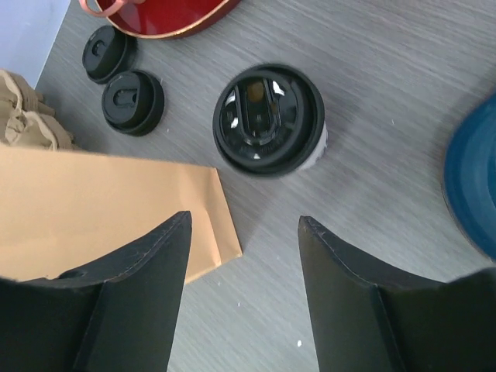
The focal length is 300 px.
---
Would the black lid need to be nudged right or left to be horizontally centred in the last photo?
right
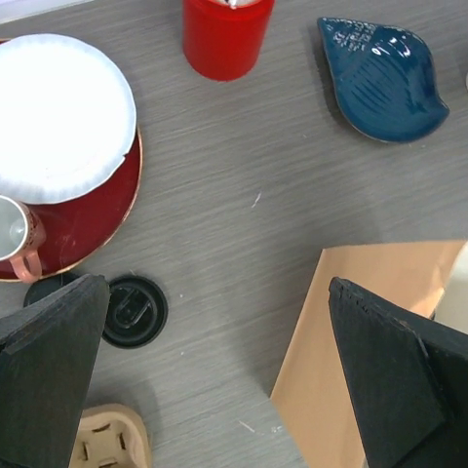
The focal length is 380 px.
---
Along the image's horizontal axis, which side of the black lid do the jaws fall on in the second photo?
right
